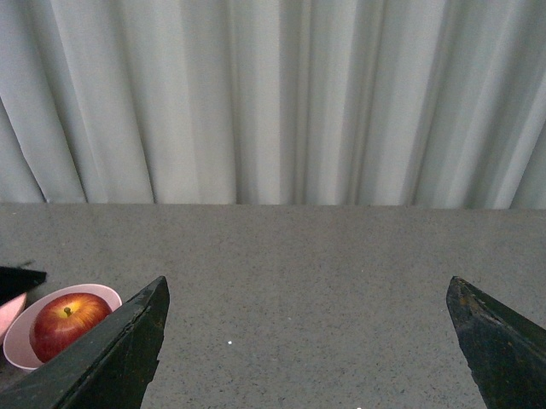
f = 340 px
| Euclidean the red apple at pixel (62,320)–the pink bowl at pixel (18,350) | 9.0 centimeters |
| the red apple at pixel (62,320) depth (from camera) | 34.3 centimeters |
